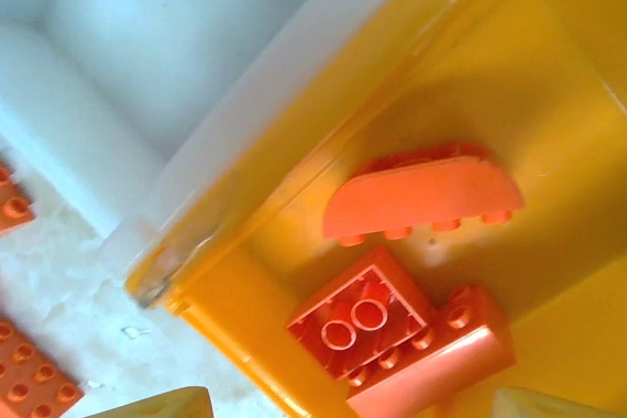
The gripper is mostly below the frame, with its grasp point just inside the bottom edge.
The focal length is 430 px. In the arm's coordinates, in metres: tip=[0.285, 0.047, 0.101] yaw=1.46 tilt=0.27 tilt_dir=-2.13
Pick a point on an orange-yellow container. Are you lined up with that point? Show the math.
Orange-yellow container: pixel (570, 74)
Going straight down, the gripper lands at: (397, 277)
Error right in the picture ≈ 0.053 m
Error up in the picture ≈ 0.070 m
Picture right, in the arm's axes = (cos(yaw), sin(yaw)) = (cos(1.46), sin(1.46)) = (0.111, 0.994)
Picture up, in the arm's axes = (-sin(yaw), cos(yaw)) = (-0.994, 0.111)
Move = error right × picture right + error up × picture up = 0.053 × (0.111, 0.994) + 0.070 × (-0.994, 0.111) = (-0.064, 0.060) m
New position = tip + move = (0.285, 0.047) + (-0.064, 0.060) = (0.221, 0.107) m
Length of the move = √((-0.064)² + 0.060²) = 0.088 m
Lined up (within 0.02 m)? 0.088 ≥ 0.02, so no
